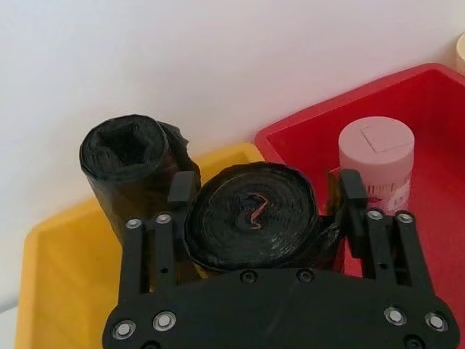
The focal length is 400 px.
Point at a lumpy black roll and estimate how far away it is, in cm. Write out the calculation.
Location: (250, 235)
Edge pixels: (186, 219), (318, 214)
Size in pixels = √((318 - 186)² + (219 - 214)²) = 132 px
Physical size ≈ 5.2 cm
Distance = focal length × physical size / size in pixels = 400 × 5.2 / 132 = 15.8 cm
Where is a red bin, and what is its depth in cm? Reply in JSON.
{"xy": [457, 126], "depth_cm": 34.6}
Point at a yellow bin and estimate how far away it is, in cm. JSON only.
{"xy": [46, 291], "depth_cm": 26.0}
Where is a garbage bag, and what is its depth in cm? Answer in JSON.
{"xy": [131, 156], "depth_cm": 18.0}
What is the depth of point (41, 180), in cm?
27.3
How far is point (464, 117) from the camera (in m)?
0.334
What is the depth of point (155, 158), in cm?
17.2
